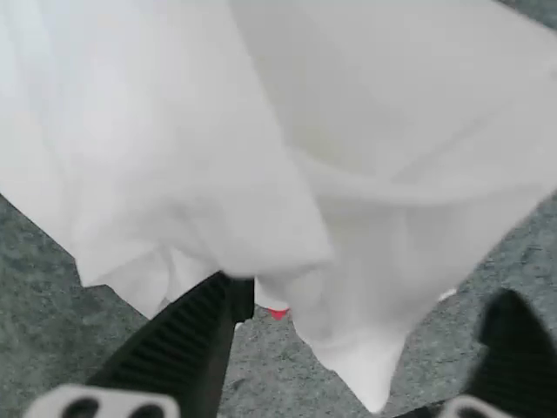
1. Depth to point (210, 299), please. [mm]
102 mm.
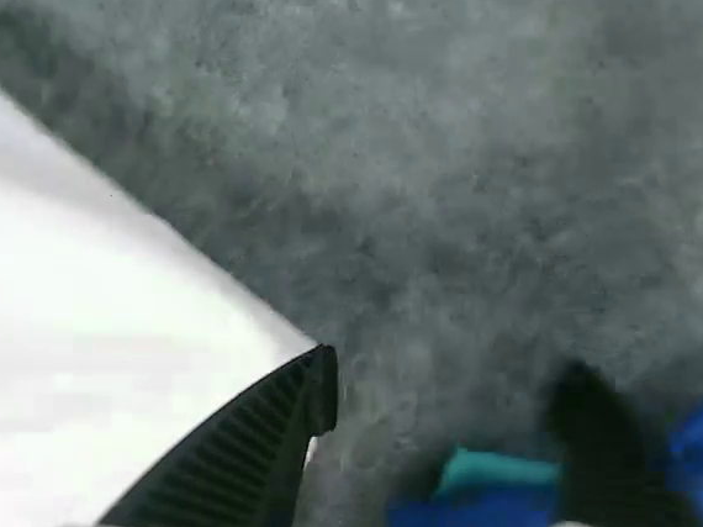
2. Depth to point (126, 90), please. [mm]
174 mm.
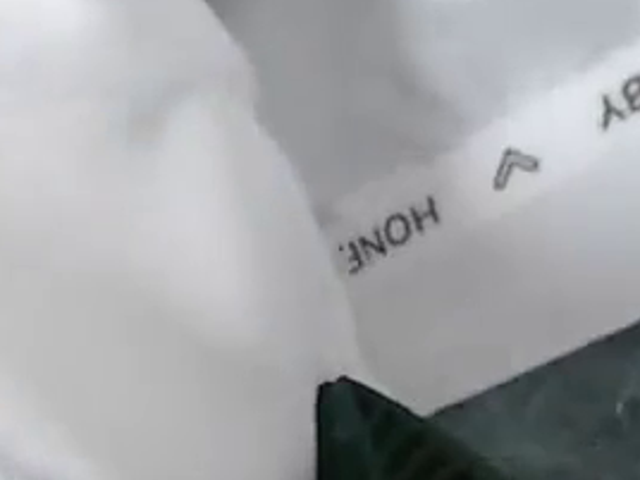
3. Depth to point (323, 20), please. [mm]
121 mm.
